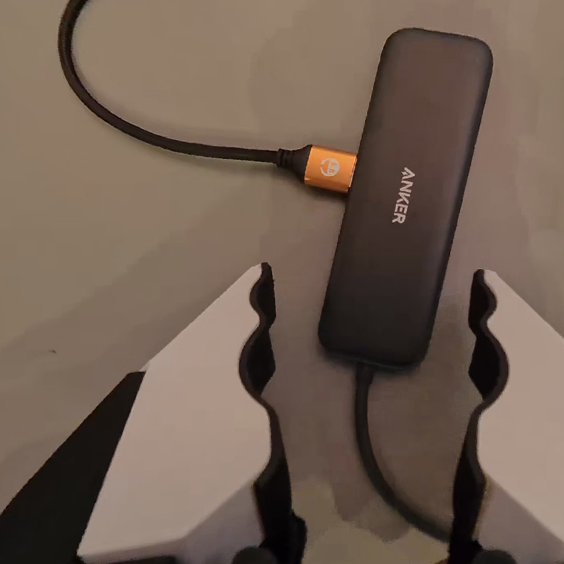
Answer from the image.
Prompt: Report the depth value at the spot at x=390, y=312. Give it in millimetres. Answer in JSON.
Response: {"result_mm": 156}

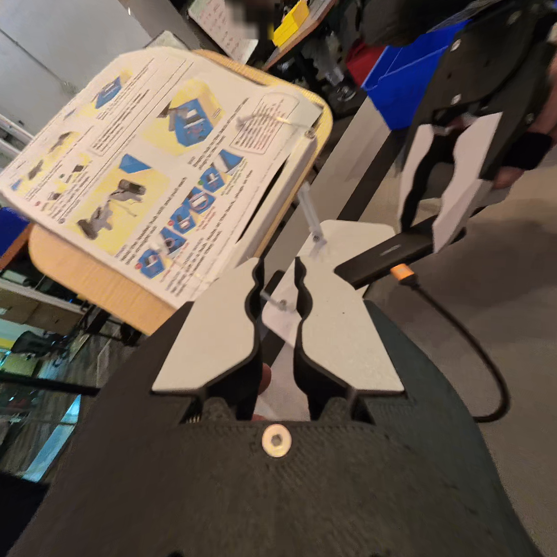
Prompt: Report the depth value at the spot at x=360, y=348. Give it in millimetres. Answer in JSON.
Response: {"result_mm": 73}

